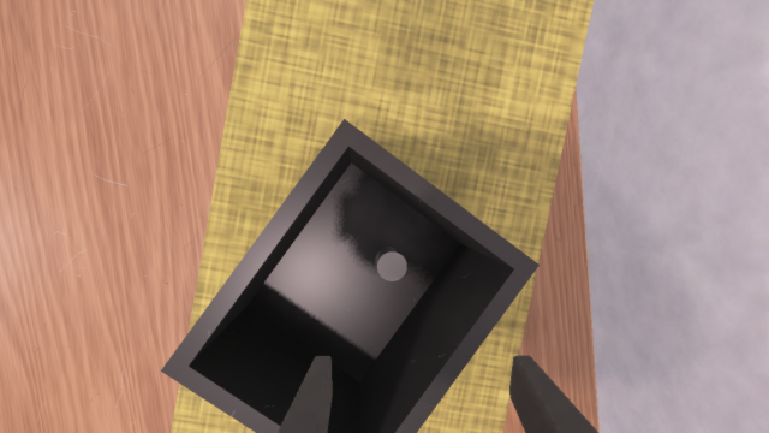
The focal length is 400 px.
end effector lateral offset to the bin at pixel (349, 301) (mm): left: 28
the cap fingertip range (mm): 124
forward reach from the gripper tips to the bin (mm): 136
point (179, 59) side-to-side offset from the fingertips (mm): left: 126
